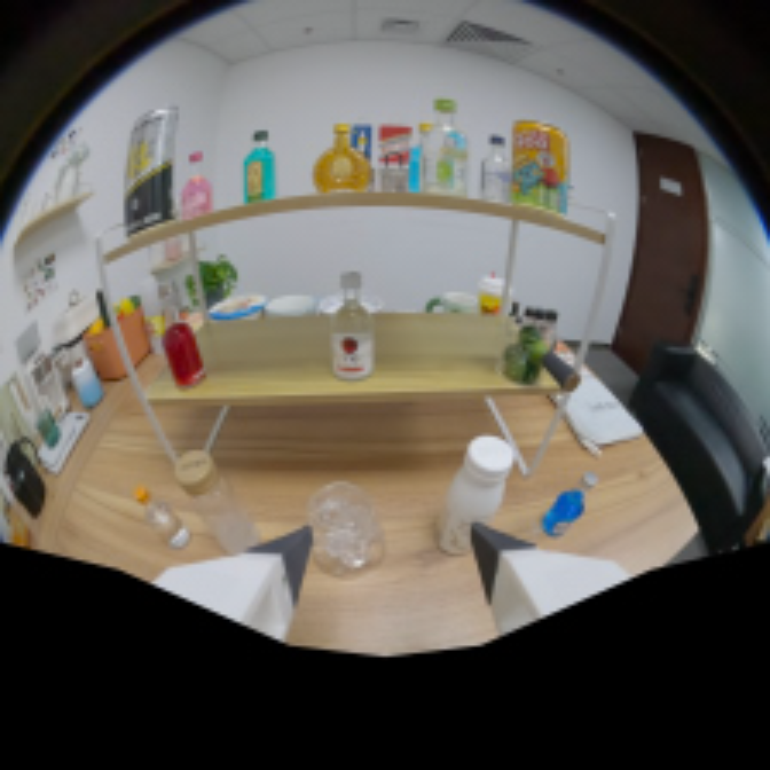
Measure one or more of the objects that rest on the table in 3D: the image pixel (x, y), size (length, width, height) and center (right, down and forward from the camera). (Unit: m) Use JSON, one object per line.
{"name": "white bottle", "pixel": [476, 489], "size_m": [0.045, 0.043, 0.150], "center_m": [0.080, 0.121, 0.259]}
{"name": "clear glass cup", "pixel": [348, 537], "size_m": [0.078, 0.070, 0.068], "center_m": [-0.038, 0.154, 0.279]}
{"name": "small blue bottle", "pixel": [565, 510], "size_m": [0.037, 0.030, 0.102], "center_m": [0.212, 0.141, 0.277]}

